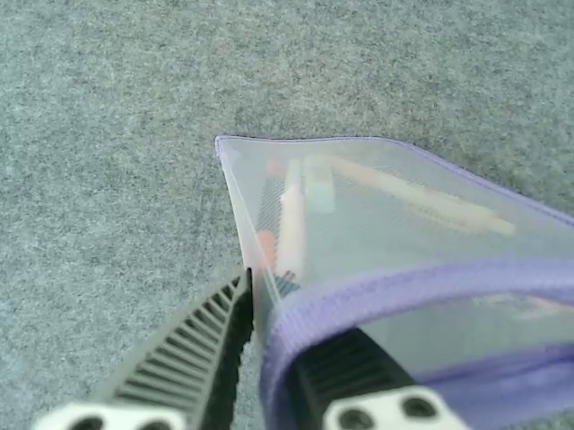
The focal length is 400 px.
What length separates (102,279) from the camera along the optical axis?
0.27 meters

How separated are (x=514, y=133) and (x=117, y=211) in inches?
11.48

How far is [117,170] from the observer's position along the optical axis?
11.34 inches

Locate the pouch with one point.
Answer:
(404, 225)

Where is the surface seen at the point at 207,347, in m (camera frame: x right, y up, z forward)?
(-0.018, -0.031, 0.095)

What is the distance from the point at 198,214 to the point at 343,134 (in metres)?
0.12

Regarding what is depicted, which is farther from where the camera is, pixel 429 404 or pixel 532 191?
pixel 532 191

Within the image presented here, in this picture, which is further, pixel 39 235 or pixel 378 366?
pixel 39 235

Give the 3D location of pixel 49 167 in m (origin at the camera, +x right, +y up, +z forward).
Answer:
(-0.167, 0.034, 0.288)

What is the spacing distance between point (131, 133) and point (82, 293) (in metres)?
0.12

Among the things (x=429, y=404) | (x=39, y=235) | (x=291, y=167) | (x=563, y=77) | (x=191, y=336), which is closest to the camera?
(x=429, y=404)

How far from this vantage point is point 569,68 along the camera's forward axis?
310mm

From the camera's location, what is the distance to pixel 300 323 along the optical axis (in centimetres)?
9.6

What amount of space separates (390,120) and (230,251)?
15.1 centimetres

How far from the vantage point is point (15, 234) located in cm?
27.9

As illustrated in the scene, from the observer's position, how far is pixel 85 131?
0.29 m

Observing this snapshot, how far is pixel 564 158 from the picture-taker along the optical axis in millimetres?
296

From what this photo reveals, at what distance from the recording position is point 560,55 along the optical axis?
0.31 m
